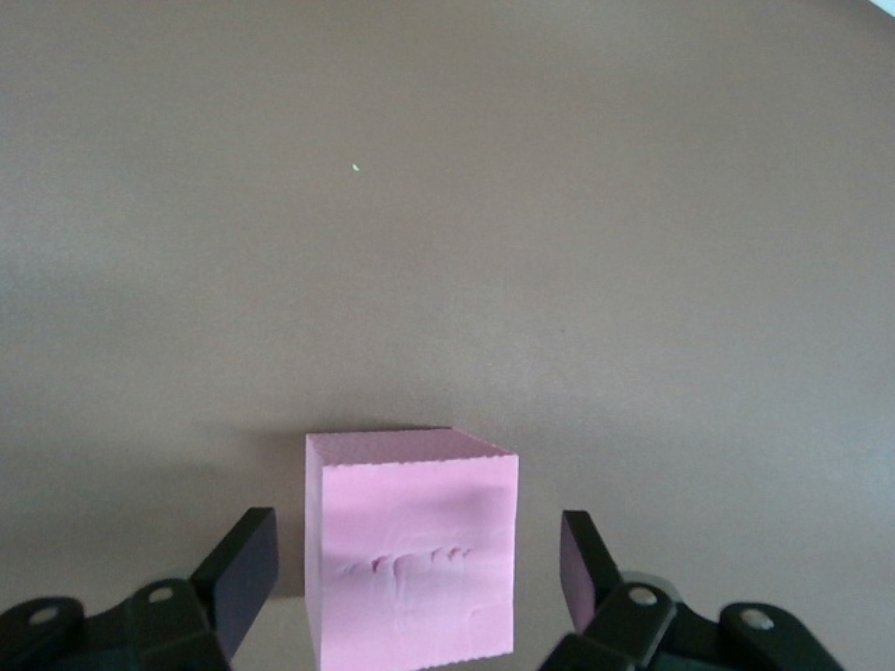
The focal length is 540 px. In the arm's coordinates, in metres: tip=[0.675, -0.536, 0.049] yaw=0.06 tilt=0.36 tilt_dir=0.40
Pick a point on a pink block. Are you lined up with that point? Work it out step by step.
Pink block: at (411, 545)
Going straight down, the gripper lands at: (417, 546)
Error right in the image: about -0.004 m
Error up in the image: about 0.002 m
Image right, in the arm's axes = (cos(yaw), sin(yaw)) = (cos(0.06), sin(0.06)) = (0.998, 0.060)
Image up, in the arm's axes = (-sin(yaw), cos(yaw)) = (-0.060, 0.998)
Move = error right * image right + error up * image up = -0.004 * (0.998, 0.060) + 0.002 * (-0.060, 0.998) = (-0.004, 0.002) m
Target = tip + move = (0.675, -0.536) + (-0.004, 0.002) = (0.671, -0.534) m
Distance to move = sqrt((-0.004)^2 + 0.002^2) = 0.004 m
Lined up (within 0.02 m)? 0.004 < 0.02, so yes
